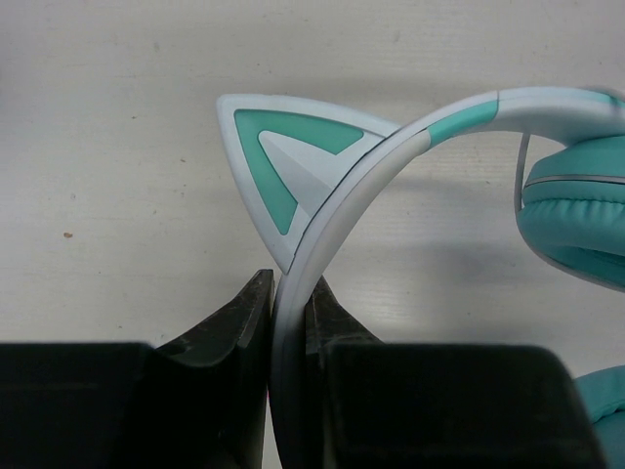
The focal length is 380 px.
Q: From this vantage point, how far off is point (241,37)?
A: About 26.5 cm.
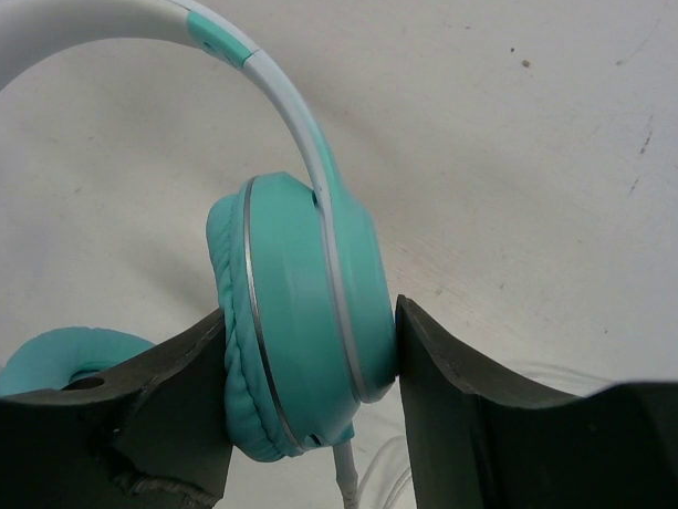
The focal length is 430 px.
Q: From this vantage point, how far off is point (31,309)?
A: About 34.0 cm.
